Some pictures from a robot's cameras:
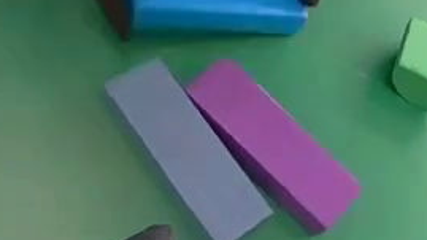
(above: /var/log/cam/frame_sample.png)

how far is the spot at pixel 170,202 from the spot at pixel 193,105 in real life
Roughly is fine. About 4 cm apart.
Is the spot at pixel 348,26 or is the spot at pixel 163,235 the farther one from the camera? The spot at pixel 348,26 is farther.
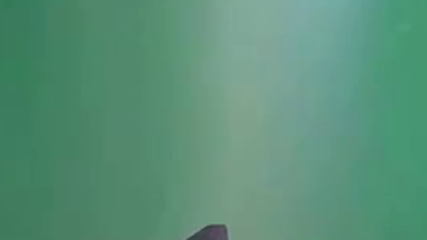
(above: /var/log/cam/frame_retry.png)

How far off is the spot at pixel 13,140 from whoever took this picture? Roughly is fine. Roughly 20 cm.
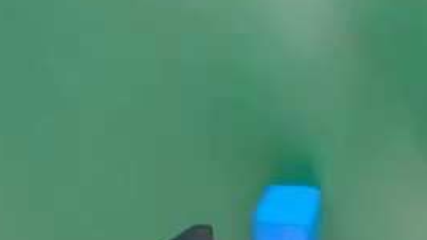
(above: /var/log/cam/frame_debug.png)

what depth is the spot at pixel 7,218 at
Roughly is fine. 18 cm, roughly.
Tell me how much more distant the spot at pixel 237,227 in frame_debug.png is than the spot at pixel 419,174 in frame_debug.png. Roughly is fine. Estimated 2 cm.
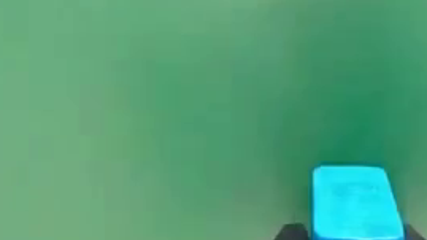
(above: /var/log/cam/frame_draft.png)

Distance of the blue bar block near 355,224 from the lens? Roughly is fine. 8 cm.
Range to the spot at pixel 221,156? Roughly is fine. The camera is 12 cm from the spot at pixel 221,156.
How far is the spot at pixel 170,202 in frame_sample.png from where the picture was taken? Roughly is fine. About 19 cm.
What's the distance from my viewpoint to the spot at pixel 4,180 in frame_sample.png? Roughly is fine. Its depth is about 19 cm.
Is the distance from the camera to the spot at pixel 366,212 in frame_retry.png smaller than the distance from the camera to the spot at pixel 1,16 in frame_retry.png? Yes.
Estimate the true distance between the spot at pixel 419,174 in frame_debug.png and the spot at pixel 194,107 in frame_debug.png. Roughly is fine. About 7 cm, straight-line.
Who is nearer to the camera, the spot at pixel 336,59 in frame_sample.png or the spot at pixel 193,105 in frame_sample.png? The nearer one is the spot at pixel 193,105 in frame_sample.png.
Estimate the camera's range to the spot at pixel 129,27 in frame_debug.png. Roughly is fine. Its depth is about 15 cm.
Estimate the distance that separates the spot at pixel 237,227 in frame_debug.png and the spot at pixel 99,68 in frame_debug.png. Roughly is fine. I get 6 cm.
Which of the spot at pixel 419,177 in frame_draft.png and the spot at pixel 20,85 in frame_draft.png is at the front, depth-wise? The spot at pixel 419,177 in frame_draft.png is closer.
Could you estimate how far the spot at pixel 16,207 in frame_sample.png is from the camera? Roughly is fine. Estimated at 18 cm.
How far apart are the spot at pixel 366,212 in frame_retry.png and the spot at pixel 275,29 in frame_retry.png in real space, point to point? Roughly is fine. It's about 9 cm.
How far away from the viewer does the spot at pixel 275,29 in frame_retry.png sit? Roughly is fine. It's roughly 23 cm from the lens.
